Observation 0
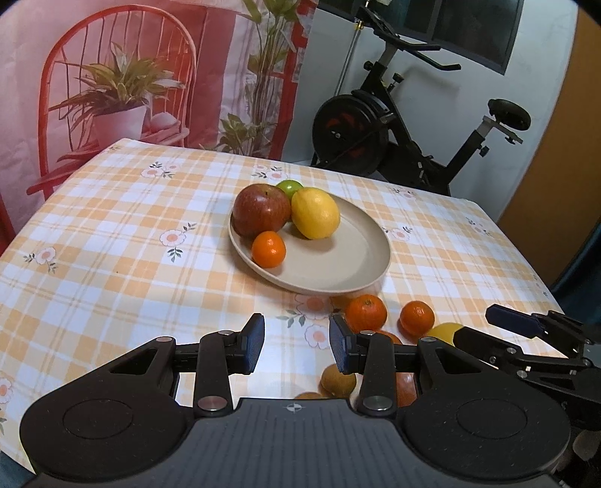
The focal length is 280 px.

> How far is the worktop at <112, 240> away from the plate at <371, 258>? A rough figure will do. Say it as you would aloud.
Three hundred fourteen millimetres
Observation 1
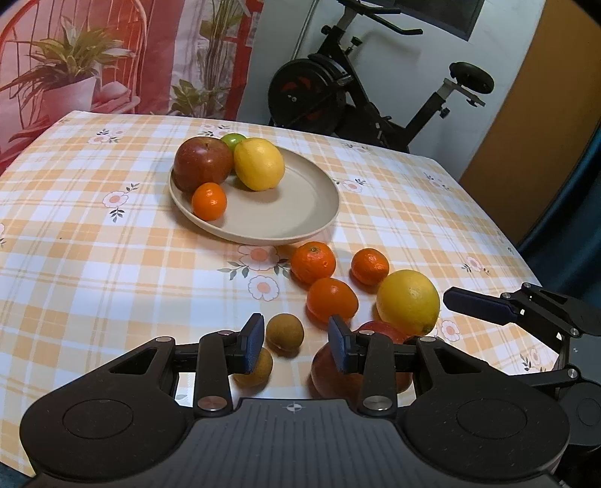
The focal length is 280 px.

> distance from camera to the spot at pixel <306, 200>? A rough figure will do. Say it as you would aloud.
Three hundred thirty-eight millimetres
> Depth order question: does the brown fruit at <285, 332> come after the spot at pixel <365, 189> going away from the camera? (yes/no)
No
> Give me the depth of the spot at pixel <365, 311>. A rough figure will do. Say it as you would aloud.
Two hundred fifty-one millimetres
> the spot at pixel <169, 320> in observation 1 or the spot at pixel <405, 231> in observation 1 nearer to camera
The spot at pixel <169, 320> in observation 1
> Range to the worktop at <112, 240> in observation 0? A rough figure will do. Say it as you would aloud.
Two hundred eighty millimetres
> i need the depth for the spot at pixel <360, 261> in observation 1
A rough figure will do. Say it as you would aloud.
Two hundred sixty-one millimetres
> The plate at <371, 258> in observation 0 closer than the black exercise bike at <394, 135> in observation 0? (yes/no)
Yes
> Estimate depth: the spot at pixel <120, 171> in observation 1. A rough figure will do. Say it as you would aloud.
Two hundred ninety-eight millimetres
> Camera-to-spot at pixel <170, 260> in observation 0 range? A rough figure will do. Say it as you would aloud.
Two hundred eighty millimetres
